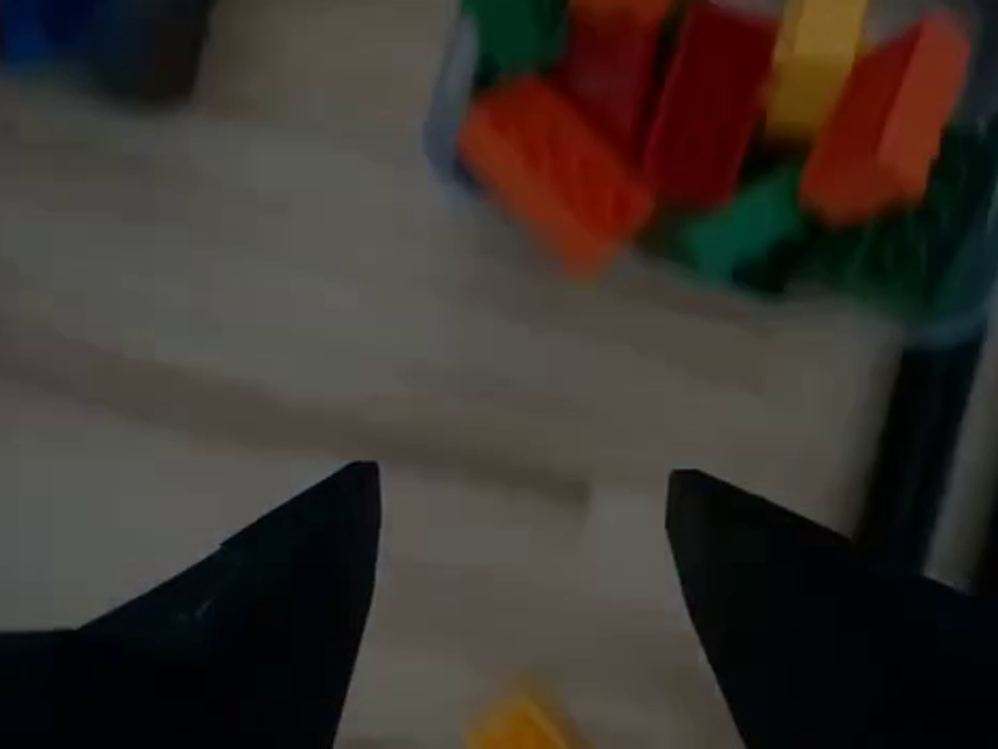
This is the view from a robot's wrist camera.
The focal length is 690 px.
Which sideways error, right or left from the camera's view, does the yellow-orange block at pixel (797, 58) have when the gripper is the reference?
right
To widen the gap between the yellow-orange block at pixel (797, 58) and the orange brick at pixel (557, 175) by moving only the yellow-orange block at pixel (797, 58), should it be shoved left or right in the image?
right
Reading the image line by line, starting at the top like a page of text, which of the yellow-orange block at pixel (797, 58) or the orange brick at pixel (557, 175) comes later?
the orange brick
